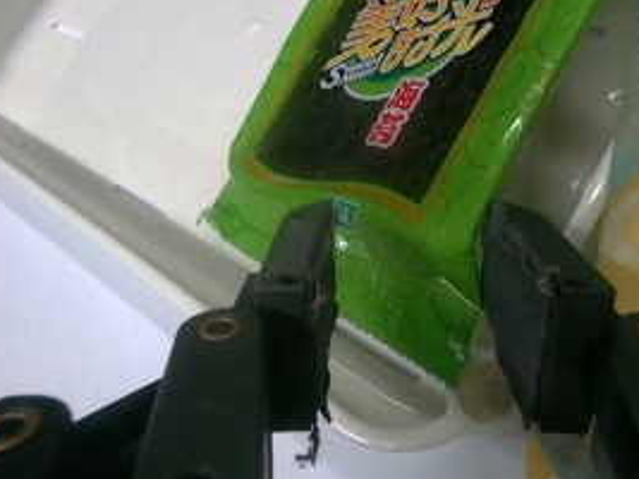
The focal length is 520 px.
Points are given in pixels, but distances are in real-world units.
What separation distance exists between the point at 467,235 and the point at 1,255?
0.226 m

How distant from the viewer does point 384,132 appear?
0.457 ft

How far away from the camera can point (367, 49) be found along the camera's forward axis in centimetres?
15.0

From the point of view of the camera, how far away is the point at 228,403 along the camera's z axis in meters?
0.058

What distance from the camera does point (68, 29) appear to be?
284 mm

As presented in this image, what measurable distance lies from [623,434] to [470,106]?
89 millimetres

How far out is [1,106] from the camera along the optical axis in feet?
0.933

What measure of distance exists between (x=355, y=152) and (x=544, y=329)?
0.082 meters

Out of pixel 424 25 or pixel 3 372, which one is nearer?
pixel 424 25

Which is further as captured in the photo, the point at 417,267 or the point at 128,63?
the point at 128,63

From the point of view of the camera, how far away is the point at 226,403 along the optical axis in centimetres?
5.8

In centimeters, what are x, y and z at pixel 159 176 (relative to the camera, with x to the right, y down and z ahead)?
(-6.6, -2.6, 21.9)

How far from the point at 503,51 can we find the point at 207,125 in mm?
128

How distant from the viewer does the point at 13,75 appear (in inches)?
11.44

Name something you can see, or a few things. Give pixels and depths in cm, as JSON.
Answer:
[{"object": "tray", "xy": [128, 68], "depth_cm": 25.2}]

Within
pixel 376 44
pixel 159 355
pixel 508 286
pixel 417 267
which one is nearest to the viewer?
pixel 508 286

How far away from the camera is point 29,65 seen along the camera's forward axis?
0.943 ft

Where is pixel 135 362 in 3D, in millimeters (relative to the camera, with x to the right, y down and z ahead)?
(-66, 44, 195)
